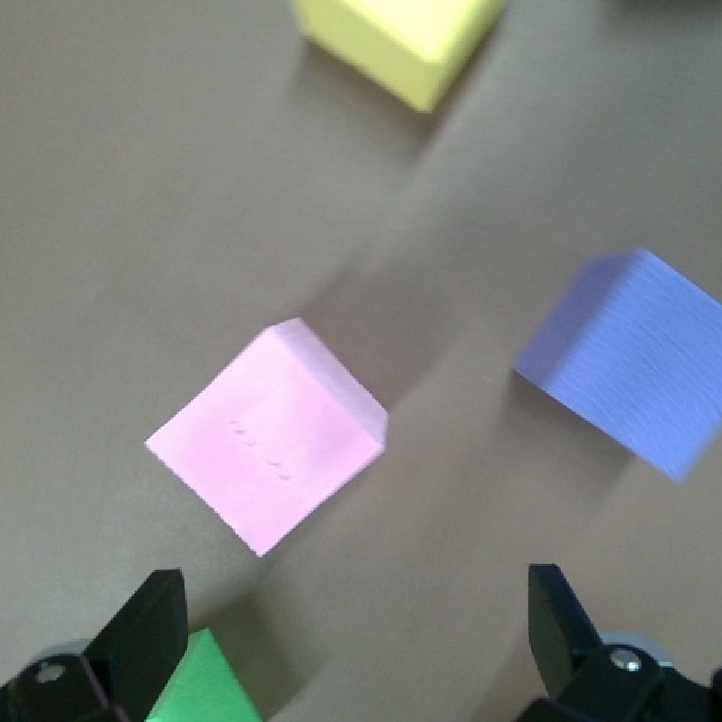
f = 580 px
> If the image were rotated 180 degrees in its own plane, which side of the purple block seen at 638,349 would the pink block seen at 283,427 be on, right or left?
right
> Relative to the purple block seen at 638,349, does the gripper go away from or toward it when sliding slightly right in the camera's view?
toward
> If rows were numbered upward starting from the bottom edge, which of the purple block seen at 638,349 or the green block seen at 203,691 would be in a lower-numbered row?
the green block
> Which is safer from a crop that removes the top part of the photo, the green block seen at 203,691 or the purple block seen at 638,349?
the green block
